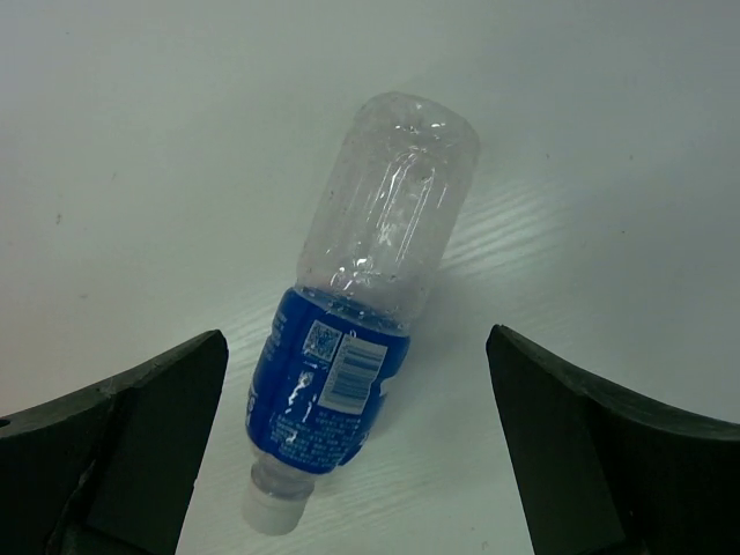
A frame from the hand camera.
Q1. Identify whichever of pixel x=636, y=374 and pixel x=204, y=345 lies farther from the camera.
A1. pixel x=636, y=374

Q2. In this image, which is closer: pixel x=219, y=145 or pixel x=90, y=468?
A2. pixel x=90, y=468

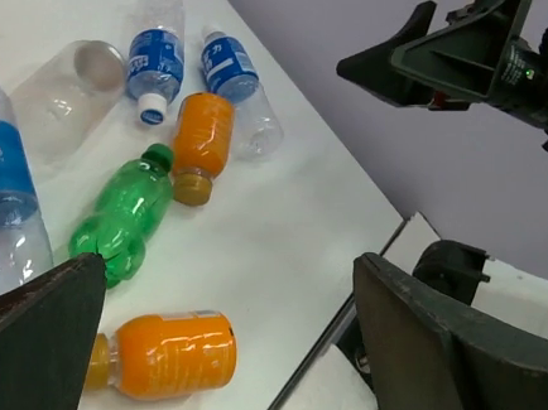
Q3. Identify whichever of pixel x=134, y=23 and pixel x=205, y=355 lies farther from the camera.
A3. pixel x=134, y=23

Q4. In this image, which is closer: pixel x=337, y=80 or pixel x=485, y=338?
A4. pixel x=485, y=338

